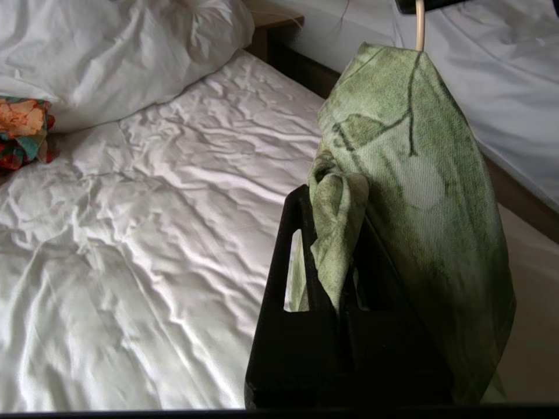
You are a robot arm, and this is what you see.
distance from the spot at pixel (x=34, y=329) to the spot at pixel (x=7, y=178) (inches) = 14.5
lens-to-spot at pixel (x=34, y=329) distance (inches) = 18.7
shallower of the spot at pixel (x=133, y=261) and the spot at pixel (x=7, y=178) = spot at pixel (x=133, y=261)
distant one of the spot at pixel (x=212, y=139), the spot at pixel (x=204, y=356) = spot at pixel (x=212, y=139)
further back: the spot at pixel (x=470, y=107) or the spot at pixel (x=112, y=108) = spot at pixel (x=470, y=107)
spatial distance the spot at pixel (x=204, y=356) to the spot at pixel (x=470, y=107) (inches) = 42.4
